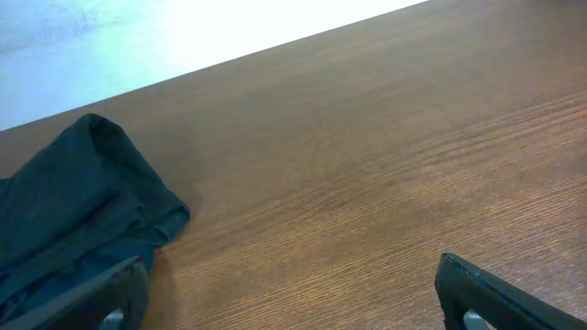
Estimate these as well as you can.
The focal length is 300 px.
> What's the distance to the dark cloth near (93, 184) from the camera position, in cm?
27.9 cm
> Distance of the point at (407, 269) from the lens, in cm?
22.8 cm
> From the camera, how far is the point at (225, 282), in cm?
24.8 cm
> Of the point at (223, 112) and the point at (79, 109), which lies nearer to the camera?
the point at (223, 112)
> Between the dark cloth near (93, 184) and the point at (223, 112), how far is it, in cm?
20.8 cm
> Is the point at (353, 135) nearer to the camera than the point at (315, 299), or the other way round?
the point at (315, 299)
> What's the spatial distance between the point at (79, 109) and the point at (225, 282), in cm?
49.8 cm
